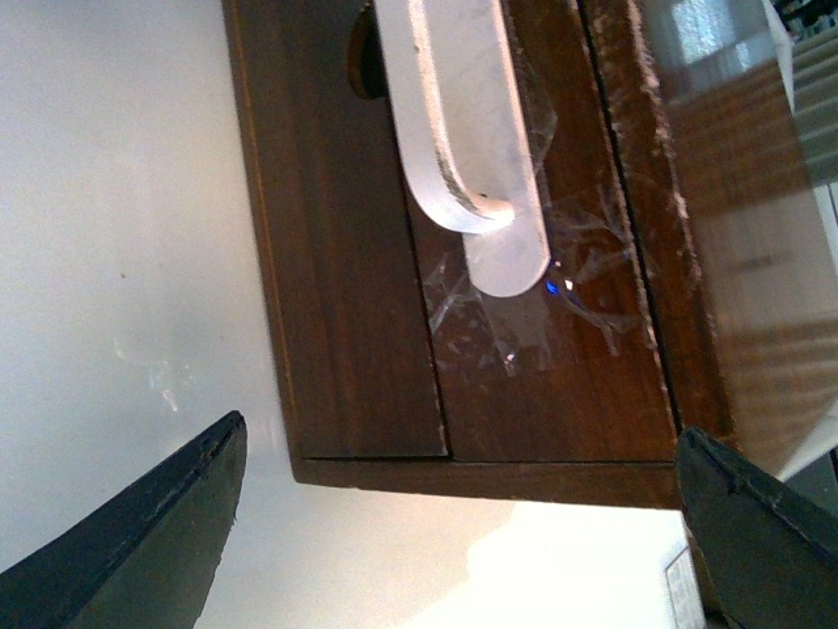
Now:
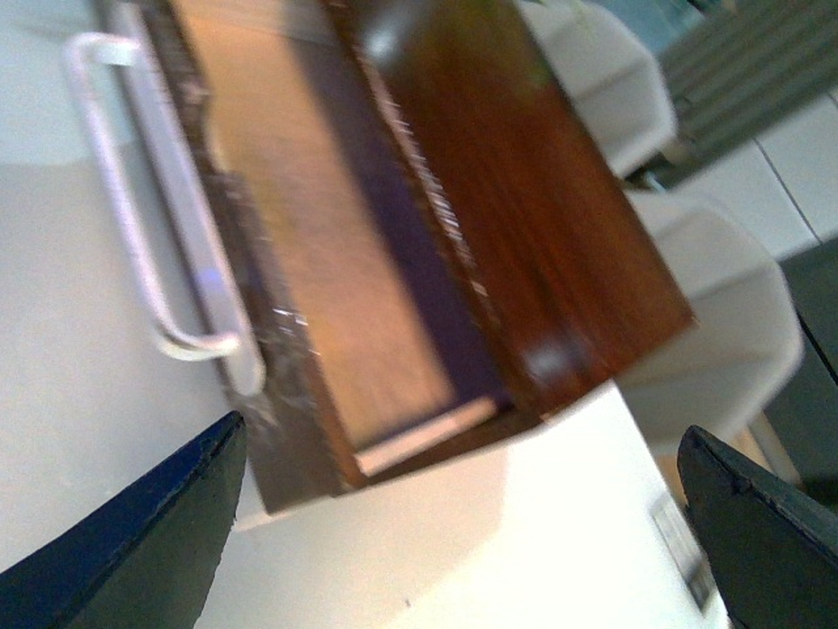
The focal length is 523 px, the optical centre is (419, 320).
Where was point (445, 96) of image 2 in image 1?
out of view
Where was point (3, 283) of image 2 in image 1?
out of view
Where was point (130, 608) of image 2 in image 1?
on the gripper
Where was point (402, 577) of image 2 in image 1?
[359, 609]
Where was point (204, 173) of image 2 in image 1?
out of view
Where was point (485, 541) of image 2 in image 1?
[474, 575]
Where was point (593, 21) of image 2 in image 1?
out of view
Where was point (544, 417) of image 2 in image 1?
hidden
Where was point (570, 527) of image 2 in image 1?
[572, 572]
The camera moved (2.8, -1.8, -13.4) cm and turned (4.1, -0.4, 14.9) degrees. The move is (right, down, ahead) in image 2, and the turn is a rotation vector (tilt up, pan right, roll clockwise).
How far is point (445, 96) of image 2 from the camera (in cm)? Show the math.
In image 1: out of view, so can't triangulate
Depth by eye: about 32.4 cm
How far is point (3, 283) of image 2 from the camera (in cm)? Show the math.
In image 1: out of view, so can't triangulate
Depth by eye: about 32.7 cm
